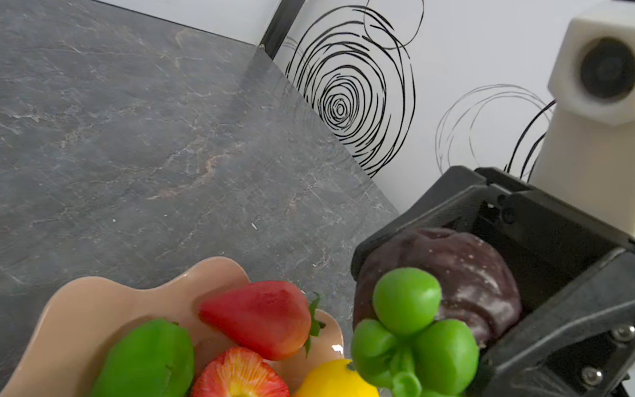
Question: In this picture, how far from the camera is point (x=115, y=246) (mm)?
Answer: roughly 319 millimetres

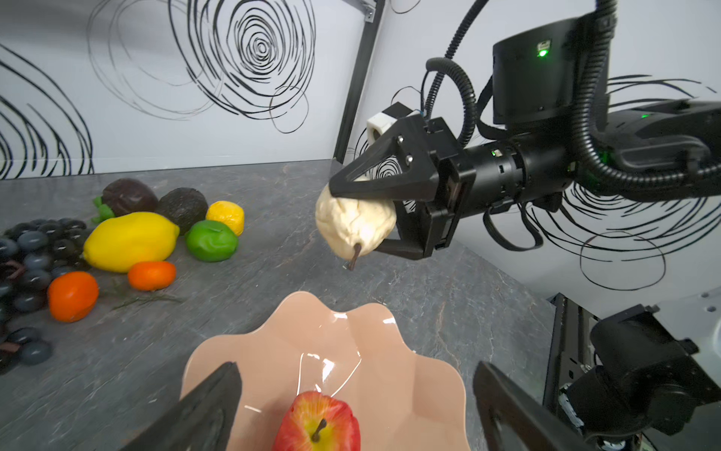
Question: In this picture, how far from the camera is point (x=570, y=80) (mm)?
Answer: roughly 180 millimetres

